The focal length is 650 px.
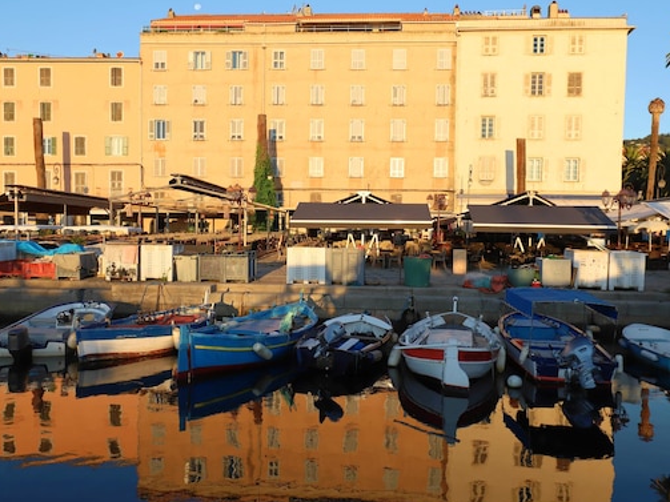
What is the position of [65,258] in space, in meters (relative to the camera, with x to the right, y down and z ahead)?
(-10.76, 0.32, 25.92)

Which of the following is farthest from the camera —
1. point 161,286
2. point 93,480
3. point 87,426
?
point 161,286

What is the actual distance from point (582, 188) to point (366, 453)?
43.1m

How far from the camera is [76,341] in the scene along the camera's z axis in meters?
19.2

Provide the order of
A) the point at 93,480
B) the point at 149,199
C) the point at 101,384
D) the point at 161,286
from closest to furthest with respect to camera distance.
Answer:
the point at 93,480
the point at 101,384
the point at 161,286
the point at 149,199

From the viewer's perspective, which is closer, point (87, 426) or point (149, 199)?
point (87, 426)

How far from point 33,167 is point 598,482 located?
52769mm

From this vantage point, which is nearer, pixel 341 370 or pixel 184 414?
pixel 184 414

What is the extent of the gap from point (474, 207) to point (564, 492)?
1830 centimetres

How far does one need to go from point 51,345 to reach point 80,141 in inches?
1518

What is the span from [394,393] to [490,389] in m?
2.54

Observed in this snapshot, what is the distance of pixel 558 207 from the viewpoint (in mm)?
28293

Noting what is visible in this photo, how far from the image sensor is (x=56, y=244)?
32.5 meters

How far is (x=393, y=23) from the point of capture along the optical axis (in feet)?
194

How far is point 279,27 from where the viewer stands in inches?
2067

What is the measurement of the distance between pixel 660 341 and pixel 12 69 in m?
53.1

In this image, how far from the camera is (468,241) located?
1363 inches

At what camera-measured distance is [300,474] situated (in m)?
11.8

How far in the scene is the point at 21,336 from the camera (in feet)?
61.7

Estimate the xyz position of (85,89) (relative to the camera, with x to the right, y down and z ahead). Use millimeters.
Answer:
(-20621, -13343, 53724)

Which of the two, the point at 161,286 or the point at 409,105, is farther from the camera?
the point at 409,105

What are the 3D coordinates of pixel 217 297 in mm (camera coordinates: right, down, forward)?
(-4360, 1734, 24153)

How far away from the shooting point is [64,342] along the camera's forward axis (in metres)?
19.5
